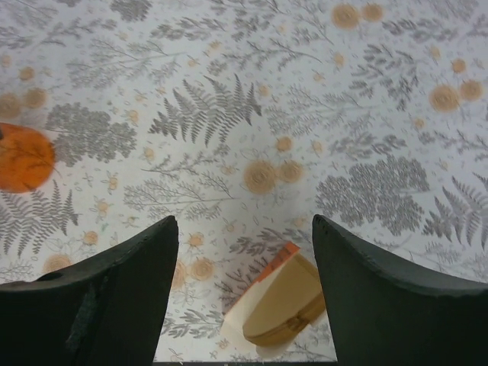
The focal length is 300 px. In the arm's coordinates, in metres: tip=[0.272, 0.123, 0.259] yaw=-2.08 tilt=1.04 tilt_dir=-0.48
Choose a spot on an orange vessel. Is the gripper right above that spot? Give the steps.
Orange vessel: at (27, 158)
Where the gripper would land: (253, 233)
Offset right in the image ~ -0.307 m
Offset up in the image ~ 0.101 m
Image right, in the arm's axes = (cos(yaw), sin(yaw)) = (cos(-2.08), sin(-2.08)) = (-0.487, -0.873)
Image up, in the arm's axes = (-sin(yaw), cos(yaw)) = (0.873, -0.487)
Move = offset right * image right + offset up * image up = -0.307 * (-0.487, -0.873) + 0.101 * (0.873, -0.487) = (0.238, 0.219) m
Target = tip + move = (0.272, 0.123) + (0.238, 0.219) = (0.510, 0.342) m
Length of the move = sqrt(0.238**2 + 0.219**2) = 0.323 m
Lined up (within 0.02 m)? 0.323 >= 0.02, so no
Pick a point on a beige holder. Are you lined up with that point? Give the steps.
Beige holder: at (284, 301)
Where the gripper would land: (253, 233)
Offset right in the image ~ 0.032 m
Offset up in the image ~ -0.072 m
Image right, in the arm's axes = (cos(yaw), sin(yaw)) = (cos(-2.08), sin(-2.08)) = (-0.487, -0.873)
Image up, in the arm's axes = (-sin(yaw), cos(yaw)) = (0.873, -0.487)
Move = offset right * image right + offset up * image up = 0.032 * (-0.487, -0.873) + (-0.072) * (0.873, -0.487) = (-0.078, 0.007) m
Target = tip + move = (0.272, 0.123) + (-0.078, 0.007) = (0.194, 0.130) m
Length of the move = sqrt((-0.078)**2 + 0.007**2) = 0.078 m
Lined up (within 0.02 m)? 0.078 >= 0.02, so no
